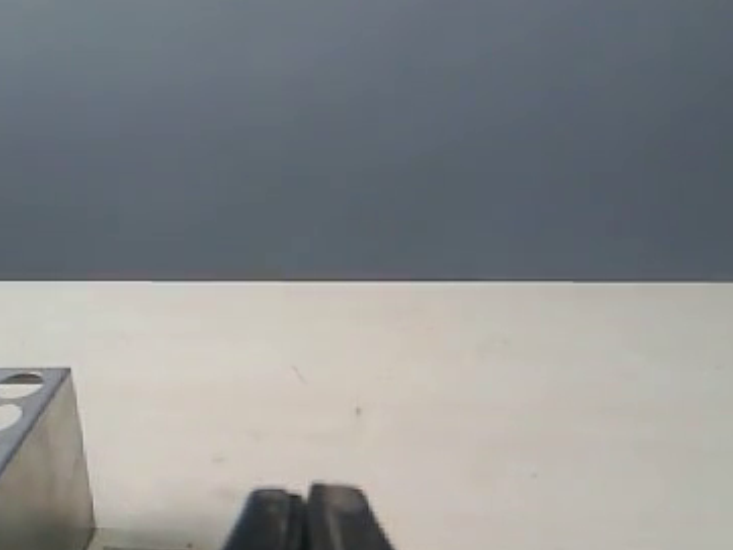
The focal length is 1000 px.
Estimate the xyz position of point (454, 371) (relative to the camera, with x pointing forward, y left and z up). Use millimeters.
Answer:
(581, -51, -56)

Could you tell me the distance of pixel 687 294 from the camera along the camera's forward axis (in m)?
0.66

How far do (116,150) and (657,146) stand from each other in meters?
0.50

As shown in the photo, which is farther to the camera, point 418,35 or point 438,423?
point 418,35

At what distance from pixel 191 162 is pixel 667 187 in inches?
17.20

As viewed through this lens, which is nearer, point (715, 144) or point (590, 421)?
point (590, 421)

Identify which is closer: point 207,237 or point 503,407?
point 503,407

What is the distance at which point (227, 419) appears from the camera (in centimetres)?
54.3

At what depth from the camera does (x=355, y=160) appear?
0.93 metres

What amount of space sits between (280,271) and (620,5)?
0.39 m

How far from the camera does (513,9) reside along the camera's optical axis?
2.822 feet

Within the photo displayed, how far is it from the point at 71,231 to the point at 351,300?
1.412 feet

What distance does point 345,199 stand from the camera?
95.0 cm

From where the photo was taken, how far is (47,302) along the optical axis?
0.69m

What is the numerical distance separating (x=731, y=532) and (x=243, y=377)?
10.82 inches

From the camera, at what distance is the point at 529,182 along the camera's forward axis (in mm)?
923

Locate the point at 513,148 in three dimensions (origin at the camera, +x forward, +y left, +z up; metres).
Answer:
(0.911, -0.132, 0.114)

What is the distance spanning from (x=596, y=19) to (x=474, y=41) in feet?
0.33

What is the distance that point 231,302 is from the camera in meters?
0.68

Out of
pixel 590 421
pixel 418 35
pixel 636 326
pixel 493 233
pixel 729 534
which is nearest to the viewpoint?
pixel 729 534

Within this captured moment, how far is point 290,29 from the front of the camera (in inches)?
34.88

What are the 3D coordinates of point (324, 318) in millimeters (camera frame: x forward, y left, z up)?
(651, 27, -29)

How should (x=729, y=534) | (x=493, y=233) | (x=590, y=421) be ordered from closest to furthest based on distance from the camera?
(x=729, y=534) → (x=590, y=421) → (x=493, y=233)
